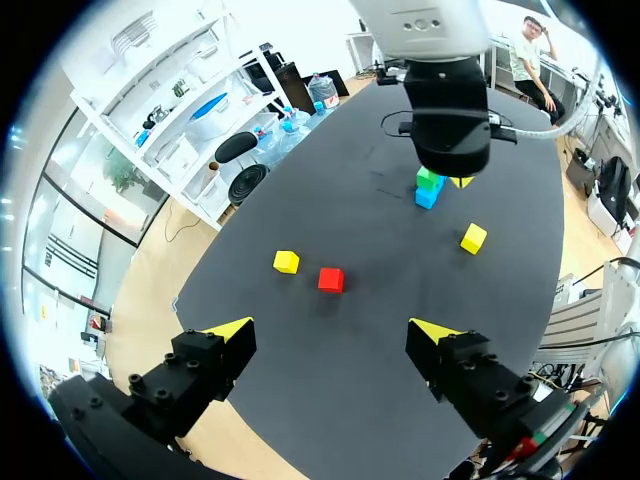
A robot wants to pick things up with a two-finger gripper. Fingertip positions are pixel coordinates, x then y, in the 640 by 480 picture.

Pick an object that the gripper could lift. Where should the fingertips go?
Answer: [[269, 274], [310, 254]]

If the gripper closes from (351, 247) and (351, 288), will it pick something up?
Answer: No

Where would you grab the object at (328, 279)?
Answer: [[331, 299], [339, 268]]

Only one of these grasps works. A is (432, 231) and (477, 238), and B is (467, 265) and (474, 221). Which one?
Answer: B

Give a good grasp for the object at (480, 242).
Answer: [[458, 233], [484, 249]]

